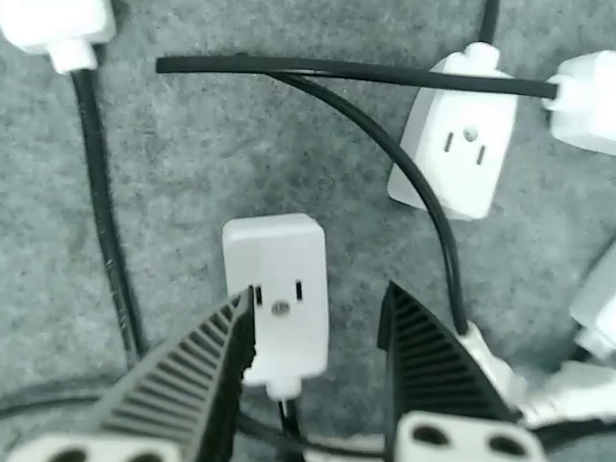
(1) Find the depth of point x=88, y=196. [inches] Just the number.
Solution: 5.8
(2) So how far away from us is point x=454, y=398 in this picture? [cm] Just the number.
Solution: 8.7
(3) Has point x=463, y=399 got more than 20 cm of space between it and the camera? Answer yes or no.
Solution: no
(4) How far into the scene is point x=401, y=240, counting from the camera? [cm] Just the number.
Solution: 17.2
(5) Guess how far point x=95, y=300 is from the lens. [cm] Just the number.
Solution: 15.7
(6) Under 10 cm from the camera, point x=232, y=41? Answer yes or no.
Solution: no
